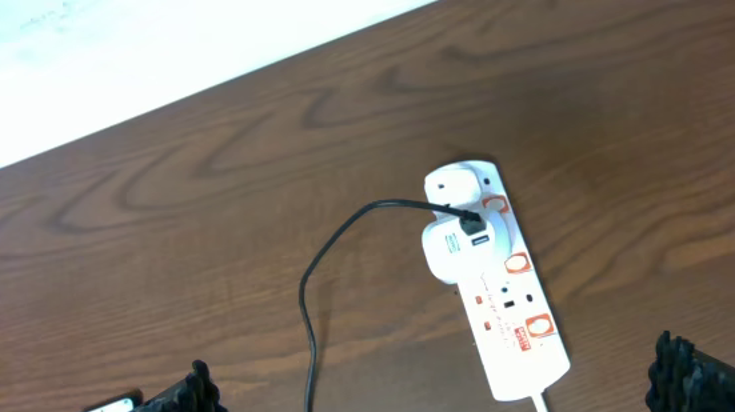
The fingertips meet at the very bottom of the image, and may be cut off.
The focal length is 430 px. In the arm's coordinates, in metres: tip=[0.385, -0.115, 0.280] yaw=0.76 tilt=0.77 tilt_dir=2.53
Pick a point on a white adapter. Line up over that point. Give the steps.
White adapter: at (476, 252)
Going straight down, the gripper lands at: (486, 386)
Gap right in the image ≈ 0.000 m
Gap up in the image ≈ 0.100 m
Image right, in the arm's axes = (cos(yaw), sin(yaw)) = (cos(0.76), sin(0.76)) = (0.725, 0.689)
Image up, in the arm's axes = (-sin(yaw), cos(yaw)) = (-0.689, 0.725)
Move = gap right · image right + gap up · image up = 0.000 · (0.725, 0.689) + 0.100 · (-0.689, 0.725) = (-0.069, 0.072) m
Target = tip + move = (0.385, -0.115) + (-0.069, 0.072) = (0.316, -0.043) m
Length of the move = √((-0.069)² + 0.072²) = 0.100 m
Lined up before moving (within 0.02 m)? 0.100 ≥ 0.02, so no
